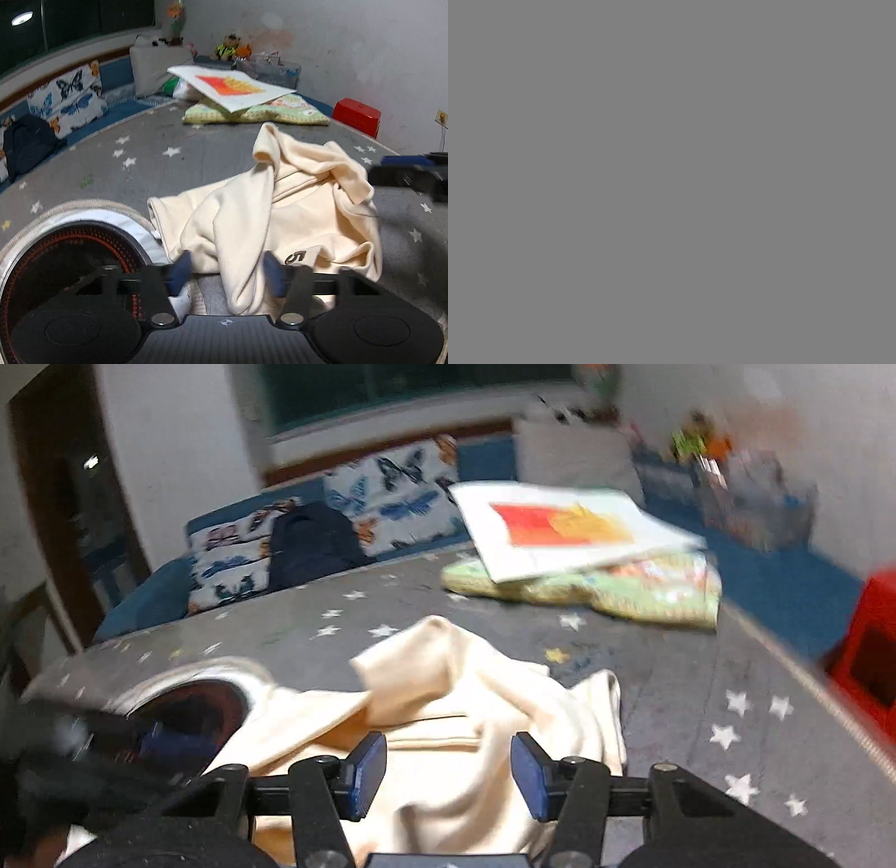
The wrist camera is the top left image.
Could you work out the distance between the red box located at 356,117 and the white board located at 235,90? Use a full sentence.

Measured point to point, the red box located at 356,117 and the white board located at 235,90 are 37.0 in apart.

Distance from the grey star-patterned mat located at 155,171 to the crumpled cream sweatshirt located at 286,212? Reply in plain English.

Straight-line distance, the crumpled cream sweatshirt located at 286,212 to the grey star-patterned mat located at 155,171: 7.7 in.

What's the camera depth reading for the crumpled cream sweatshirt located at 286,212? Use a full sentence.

In this image, the depth of the crumpled cream sweatshirt located at 286,212 is roughly 7.9 in.

